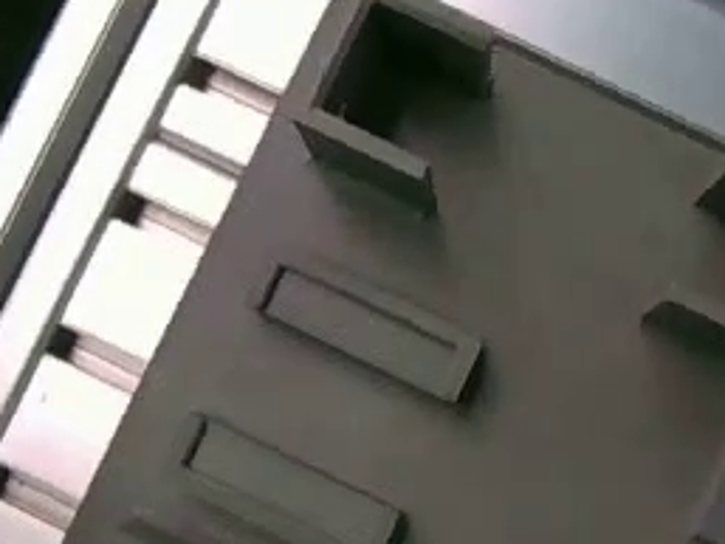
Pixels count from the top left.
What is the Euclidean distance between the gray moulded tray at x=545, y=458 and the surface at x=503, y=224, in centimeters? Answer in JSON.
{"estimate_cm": 6}

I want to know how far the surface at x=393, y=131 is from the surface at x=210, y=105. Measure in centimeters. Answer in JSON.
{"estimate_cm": 5}

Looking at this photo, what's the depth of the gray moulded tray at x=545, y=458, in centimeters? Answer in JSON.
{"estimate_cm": 28}

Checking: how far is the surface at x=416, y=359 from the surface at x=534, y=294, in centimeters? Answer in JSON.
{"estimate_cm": 4}

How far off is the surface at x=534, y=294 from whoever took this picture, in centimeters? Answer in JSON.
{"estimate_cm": 28}

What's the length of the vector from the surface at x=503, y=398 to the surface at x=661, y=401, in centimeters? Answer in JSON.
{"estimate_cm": 4}

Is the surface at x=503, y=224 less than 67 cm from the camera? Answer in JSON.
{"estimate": true}

